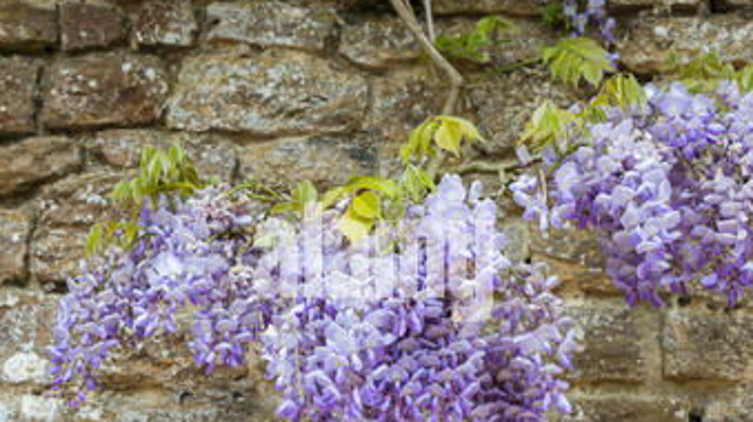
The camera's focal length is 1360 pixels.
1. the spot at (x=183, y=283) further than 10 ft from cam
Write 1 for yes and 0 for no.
0
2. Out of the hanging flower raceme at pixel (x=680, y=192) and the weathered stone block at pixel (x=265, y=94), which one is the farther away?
The weathered stone block.
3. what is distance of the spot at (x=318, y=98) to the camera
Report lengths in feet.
6.7 ft.
